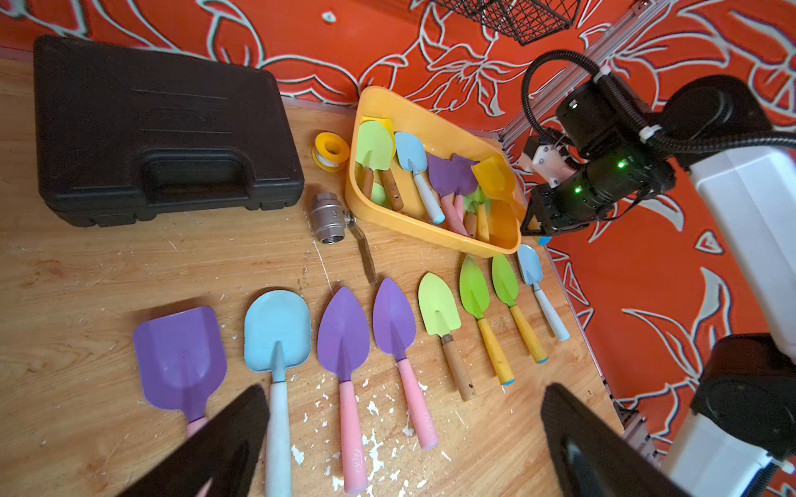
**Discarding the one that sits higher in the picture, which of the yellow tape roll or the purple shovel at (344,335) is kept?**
the purple shovel

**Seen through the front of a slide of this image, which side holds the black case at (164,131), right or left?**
left

